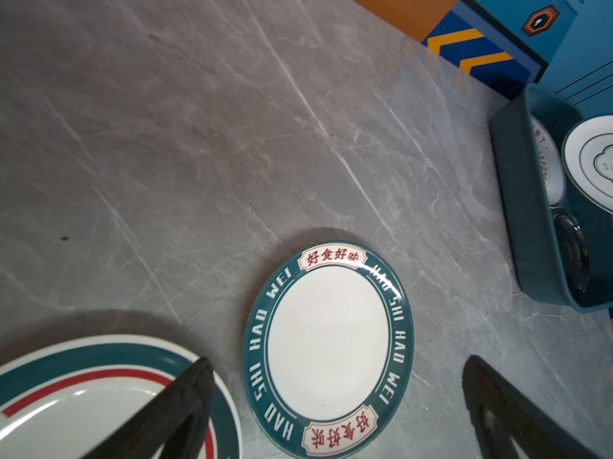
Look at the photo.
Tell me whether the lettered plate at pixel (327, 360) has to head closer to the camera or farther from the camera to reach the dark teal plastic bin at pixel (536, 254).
farther
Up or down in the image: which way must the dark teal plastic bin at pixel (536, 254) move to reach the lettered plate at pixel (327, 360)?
down
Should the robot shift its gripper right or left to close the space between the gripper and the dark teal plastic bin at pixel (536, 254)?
right
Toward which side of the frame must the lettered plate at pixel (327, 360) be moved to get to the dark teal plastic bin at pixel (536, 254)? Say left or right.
right
